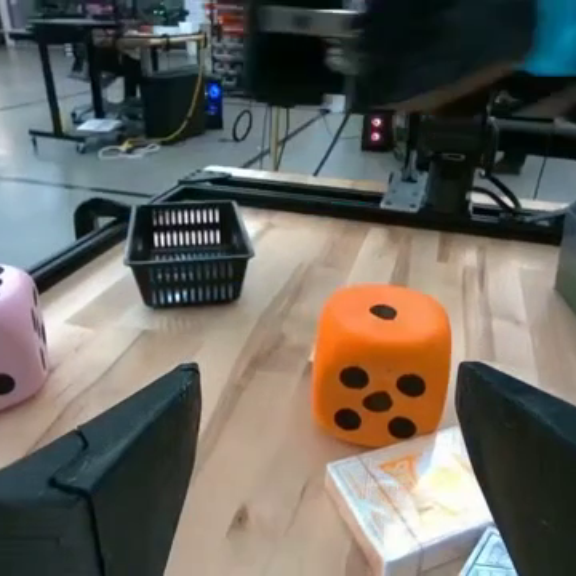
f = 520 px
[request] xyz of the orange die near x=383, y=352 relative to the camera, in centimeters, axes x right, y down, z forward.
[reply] (5.5, 3.4, 29.5)
